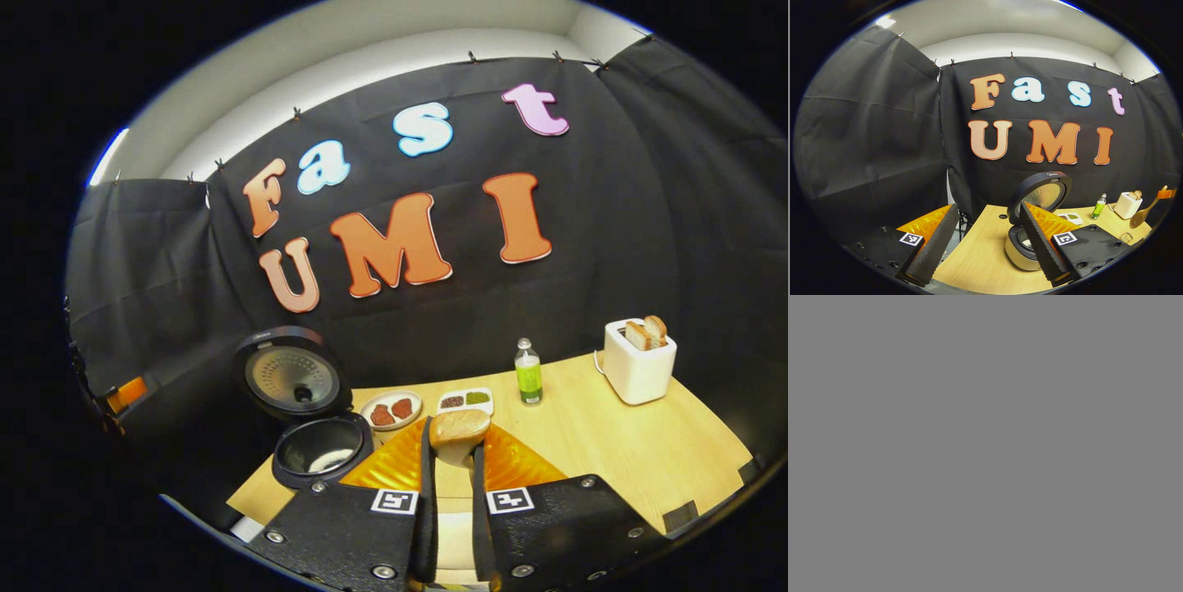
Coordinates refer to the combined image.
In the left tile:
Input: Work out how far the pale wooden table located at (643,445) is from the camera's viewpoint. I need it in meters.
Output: 0.235 m
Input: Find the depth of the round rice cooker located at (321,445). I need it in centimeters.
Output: 49.9 cm
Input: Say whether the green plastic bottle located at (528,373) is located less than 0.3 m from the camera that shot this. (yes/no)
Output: No
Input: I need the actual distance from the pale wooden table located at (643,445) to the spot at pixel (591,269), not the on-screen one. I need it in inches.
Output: 23.9 in
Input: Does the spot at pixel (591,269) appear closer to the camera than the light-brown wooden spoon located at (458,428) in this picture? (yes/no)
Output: No
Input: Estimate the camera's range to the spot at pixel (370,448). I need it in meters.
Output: 0.391 m
